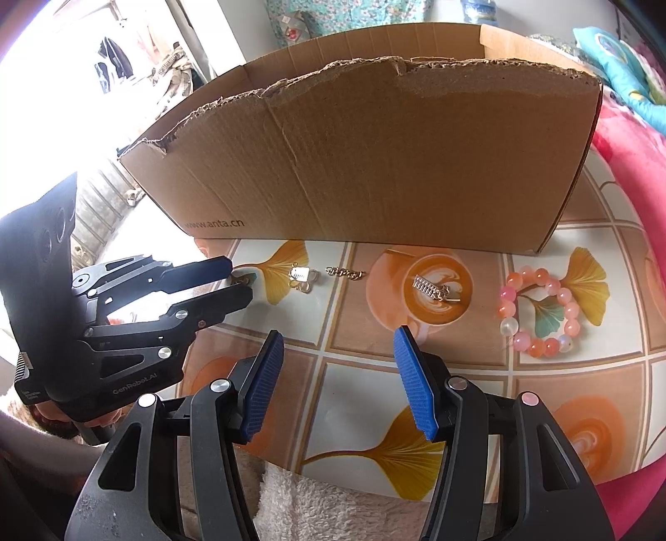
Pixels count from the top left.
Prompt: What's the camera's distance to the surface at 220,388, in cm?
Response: Depth: 7 centimeters.

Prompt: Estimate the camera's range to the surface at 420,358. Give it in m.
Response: I'd estimate 0.09 meters.

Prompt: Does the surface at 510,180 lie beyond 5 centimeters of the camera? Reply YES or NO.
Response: YES

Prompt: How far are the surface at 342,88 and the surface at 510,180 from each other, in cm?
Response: Just about 8 centimeters.

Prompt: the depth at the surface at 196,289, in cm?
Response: The camera is 18 centimeters from the surface at 196,289.

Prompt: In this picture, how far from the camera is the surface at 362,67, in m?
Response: 0.07 meters or so.

